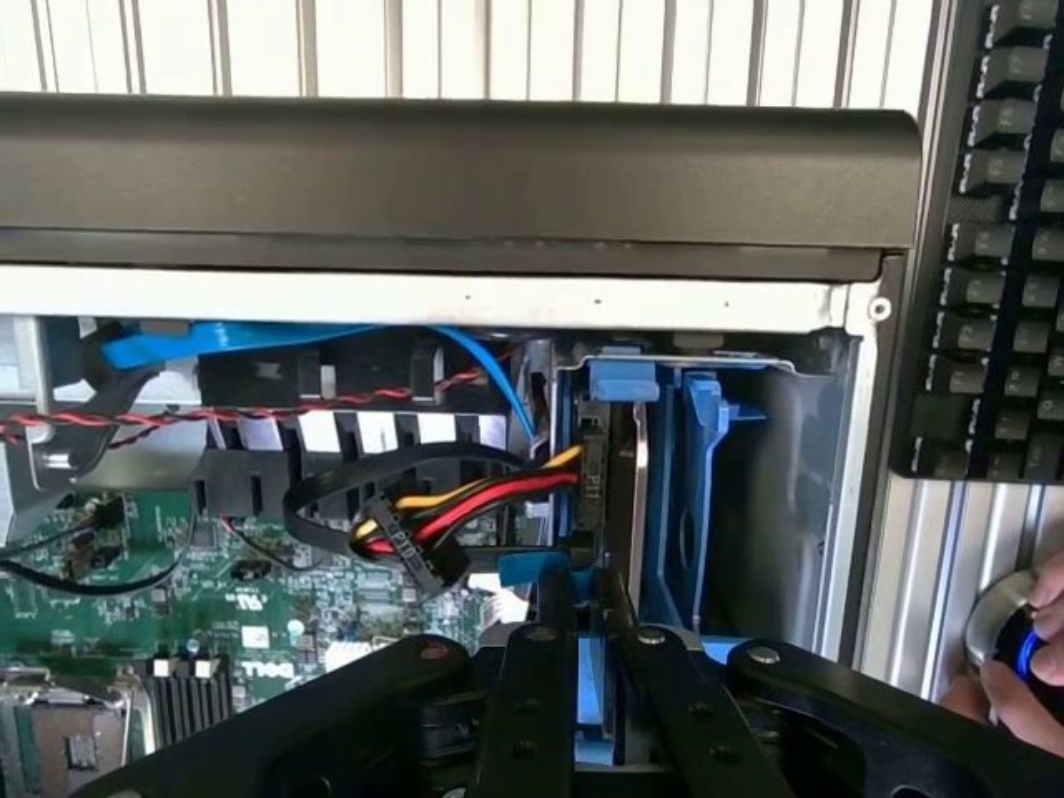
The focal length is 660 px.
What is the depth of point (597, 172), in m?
0.14
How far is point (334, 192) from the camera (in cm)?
13.9
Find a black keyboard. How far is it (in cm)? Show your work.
Location: (985, 419)
Endpoints: (979, 40), (979, 479)
Apparent size = 479 − 40 = 439 px
Actual size ≈ 18.6 cm
Distance from the camera = focal length × actual size / apparent size = 660 × 18.6 / 439 = 28.0 cm
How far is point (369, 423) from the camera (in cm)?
22.3
